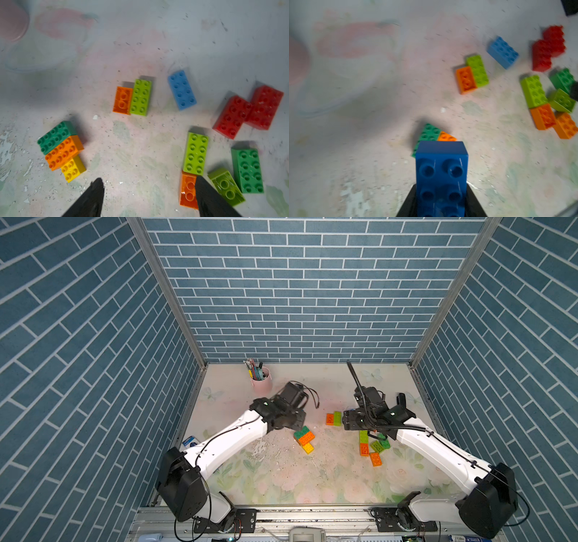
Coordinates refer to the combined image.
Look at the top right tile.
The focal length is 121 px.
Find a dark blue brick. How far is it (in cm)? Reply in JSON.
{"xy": [441, 168], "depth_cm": 7.2}
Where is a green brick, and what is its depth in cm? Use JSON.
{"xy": [429, 132], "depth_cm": 22.2}
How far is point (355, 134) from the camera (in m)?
0.250
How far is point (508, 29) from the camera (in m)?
0.299
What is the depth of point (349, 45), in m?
0.267
